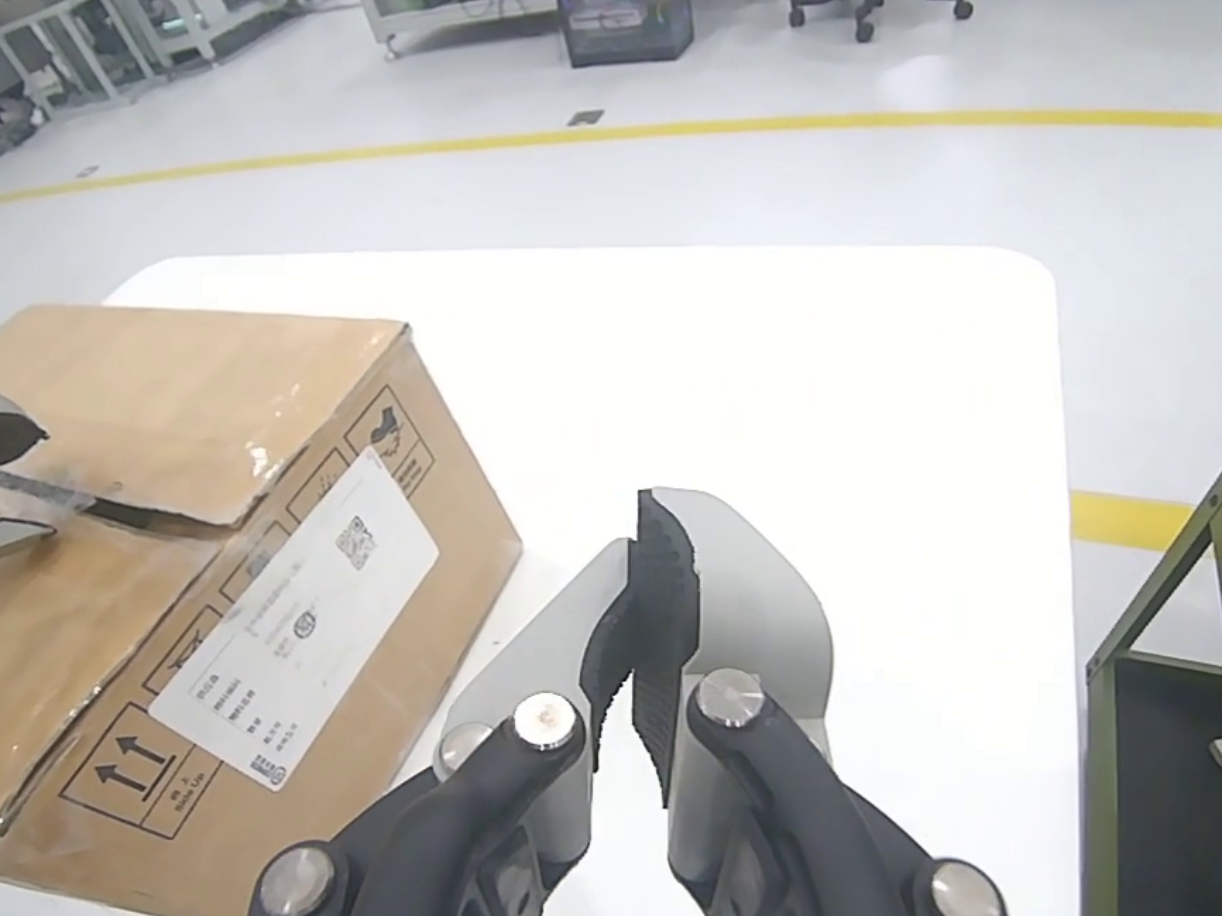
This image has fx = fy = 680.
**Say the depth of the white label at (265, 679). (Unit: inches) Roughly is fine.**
roughly 11 in

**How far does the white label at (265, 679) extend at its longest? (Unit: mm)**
roughly 129 mm

